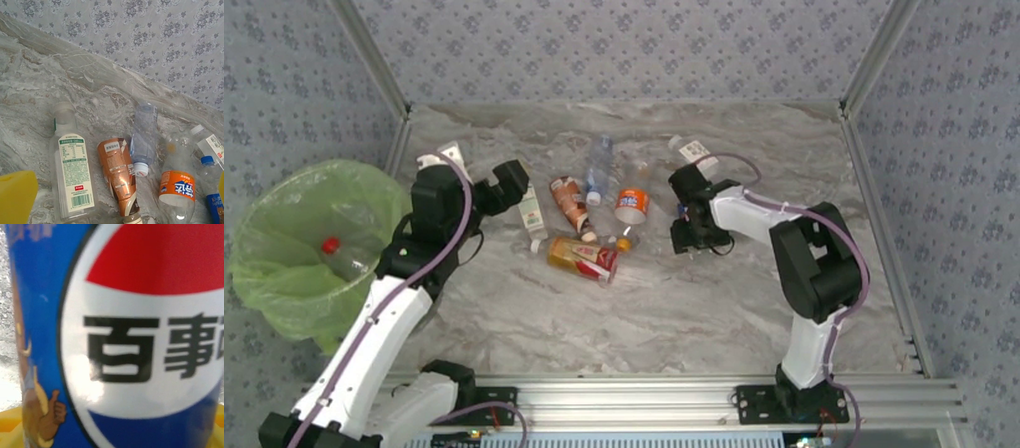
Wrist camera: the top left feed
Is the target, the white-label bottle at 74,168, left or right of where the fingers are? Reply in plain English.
To line up with the white-label bottle at 74,168, the gripper must shift left.
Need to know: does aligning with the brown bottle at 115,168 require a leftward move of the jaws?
Yes
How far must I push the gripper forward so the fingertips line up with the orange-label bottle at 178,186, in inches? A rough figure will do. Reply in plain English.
The approach-axis offset between the TCP and the orange-label bottle at 178,186 is 7 inches.
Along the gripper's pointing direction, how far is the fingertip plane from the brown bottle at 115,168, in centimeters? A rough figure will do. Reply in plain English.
To be level with the brown bottle at 115,168, the gripper must still advance 18 centimeters.
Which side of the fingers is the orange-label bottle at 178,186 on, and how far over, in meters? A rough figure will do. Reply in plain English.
The lateral offset of the orange-label bottle at 178,186 from the gripper fingertips is 0.10 meters right.
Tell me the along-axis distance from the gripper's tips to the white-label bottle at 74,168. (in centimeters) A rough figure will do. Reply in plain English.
The white-label bottle at 74,168 lies ahead of the gripper tips, along the gripper axis, by 14 centimeters.
